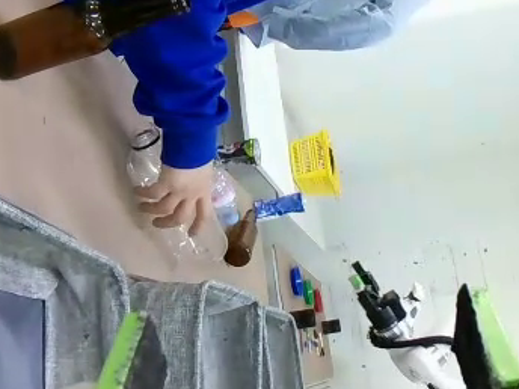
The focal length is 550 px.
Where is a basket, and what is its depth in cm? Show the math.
Position in the image: (310, 153)
Edge pixels: (307, 138), (320, 195)
Size in pixels = √((320 - 307)² + (195 - 138)²) = 58 px
Real size ≈ 27.5 cm
Depth = focal length × real size / size in pixels = 550 × 27.5 / 58 = 260.8 cm
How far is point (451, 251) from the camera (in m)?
3.73
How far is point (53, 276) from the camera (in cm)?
46.5
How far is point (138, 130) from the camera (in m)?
0.75
